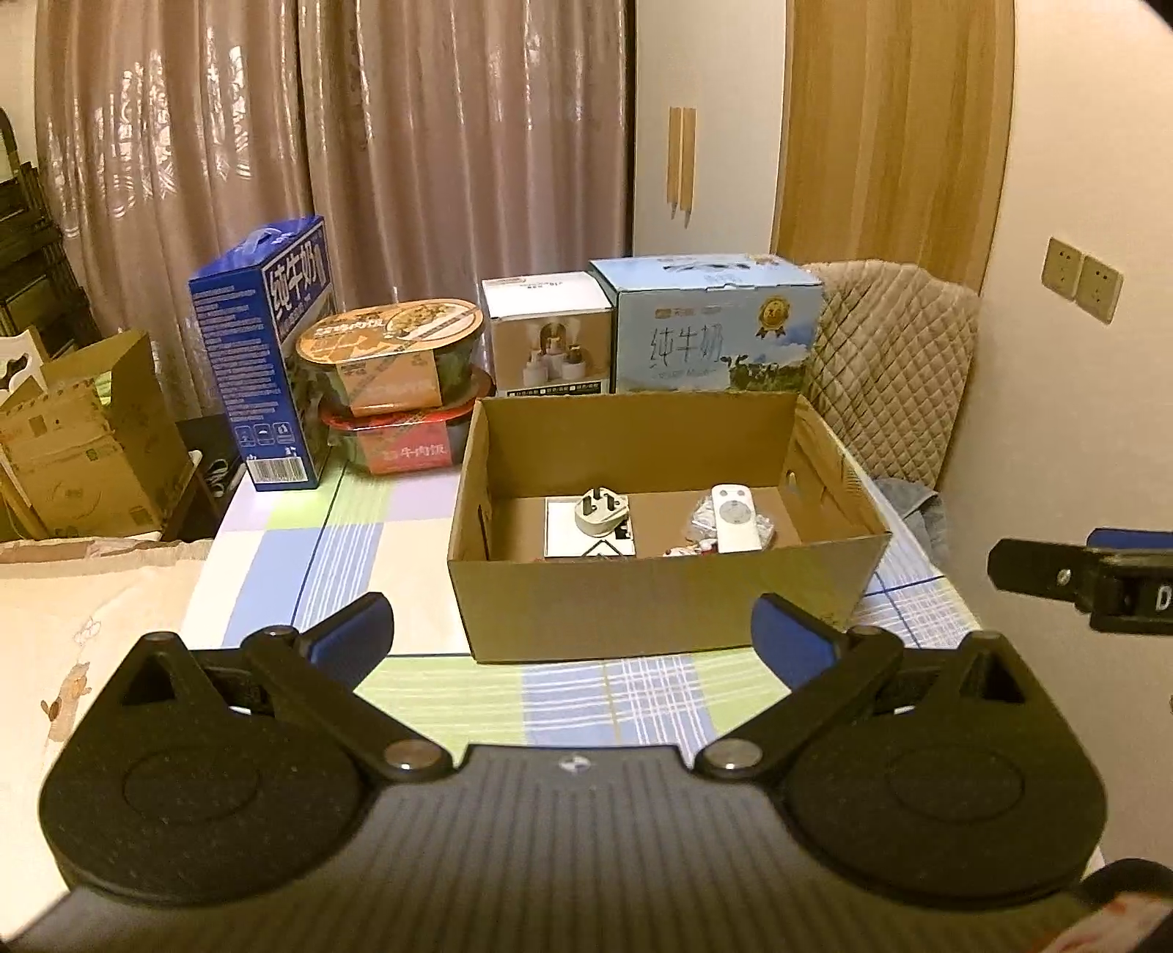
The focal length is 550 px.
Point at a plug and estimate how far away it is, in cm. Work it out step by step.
Pixel: (602, 512)
Edges: (580, 529), (619, 494)
Span in the image = √((619 - 580)² + (529 - 494)²) = 52 px
Real span ≈ 5.3 cm
Distance from the camera = focal length · real span / span in the image = 550 · 5.3 / 52 = 56.1 cm
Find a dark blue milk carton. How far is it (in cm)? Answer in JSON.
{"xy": [261, 349], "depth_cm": 48.6}
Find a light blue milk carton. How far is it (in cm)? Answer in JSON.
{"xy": [715, 327], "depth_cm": 60.0}
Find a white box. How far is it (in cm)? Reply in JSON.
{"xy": [547, 334], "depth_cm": 56.9}
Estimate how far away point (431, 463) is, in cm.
62.2
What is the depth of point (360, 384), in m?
0.525
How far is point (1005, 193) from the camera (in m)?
0.668
